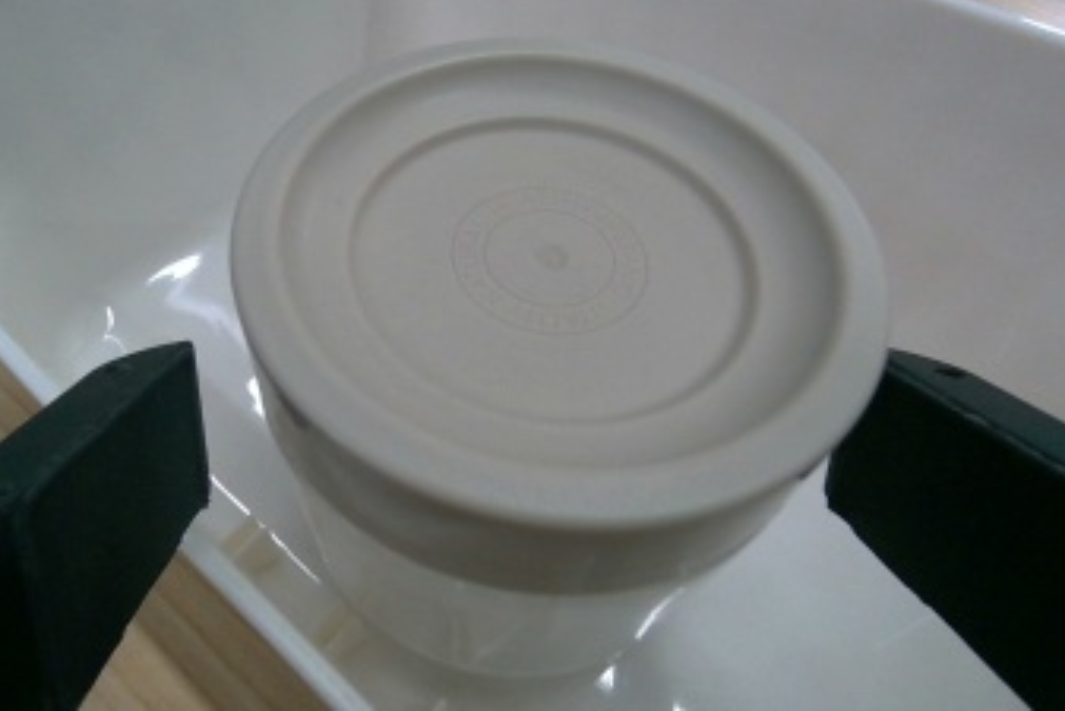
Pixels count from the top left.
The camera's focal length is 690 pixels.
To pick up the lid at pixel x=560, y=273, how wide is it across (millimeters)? 74
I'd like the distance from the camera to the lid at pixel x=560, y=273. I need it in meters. 0.084
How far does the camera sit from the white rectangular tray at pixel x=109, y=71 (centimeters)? 15.2
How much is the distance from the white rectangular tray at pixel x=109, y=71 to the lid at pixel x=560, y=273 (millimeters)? 124
